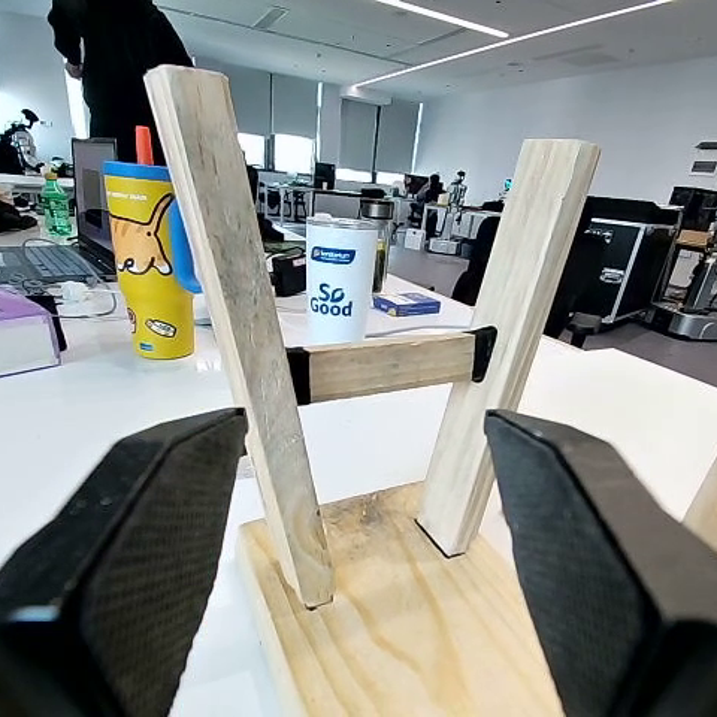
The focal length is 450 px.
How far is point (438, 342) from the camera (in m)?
0.226
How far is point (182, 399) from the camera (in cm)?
45.3
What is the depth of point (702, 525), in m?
0.254
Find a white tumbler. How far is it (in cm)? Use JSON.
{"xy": [342, 245], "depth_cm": 51.0}
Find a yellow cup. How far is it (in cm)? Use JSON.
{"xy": [153, 257], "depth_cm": 49.4}
